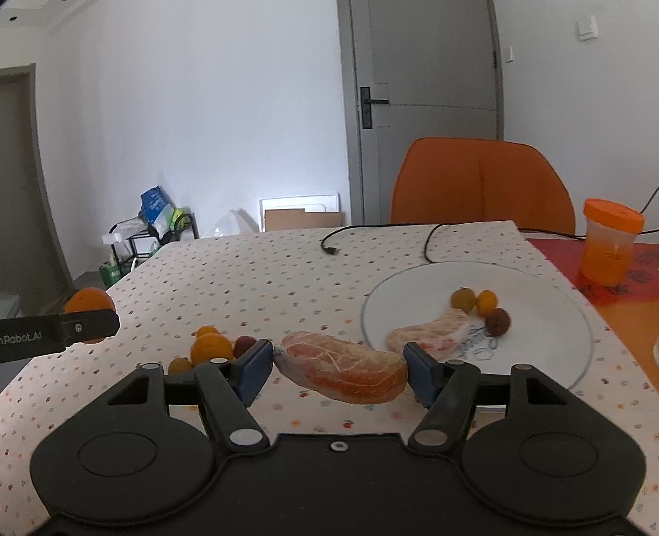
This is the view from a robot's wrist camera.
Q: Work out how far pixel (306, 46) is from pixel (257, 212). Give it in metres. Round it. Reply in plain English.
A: The distance separating pixel (306, 46) and pixel (257, 212) is roughly 1.0 meters.
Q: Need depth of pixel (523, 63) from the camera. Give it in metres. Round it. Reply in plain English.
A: The depth of pixel (523, 63) is 1.1 meters.
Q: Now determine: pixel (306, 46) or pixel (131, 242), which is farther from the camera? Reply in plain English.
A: Between pixel (306, 46) and pixel (131, 242), the greater distance from the camera belongs to pixel (131, 242).
